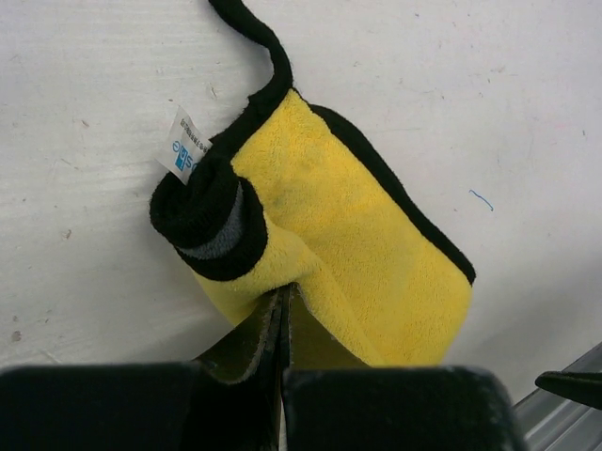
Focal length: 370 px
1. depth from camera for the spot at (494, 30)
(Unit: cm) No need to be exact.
24 cm.
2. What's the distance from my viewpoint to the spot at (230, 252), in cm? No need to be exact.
12 cm.
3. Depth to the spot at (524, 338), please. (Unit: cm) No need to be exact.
24 cm.
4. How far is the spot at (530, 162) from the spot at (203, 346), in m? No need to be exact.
0.24 m.
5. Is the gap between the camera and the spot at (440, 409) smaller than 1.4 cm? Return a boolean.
False
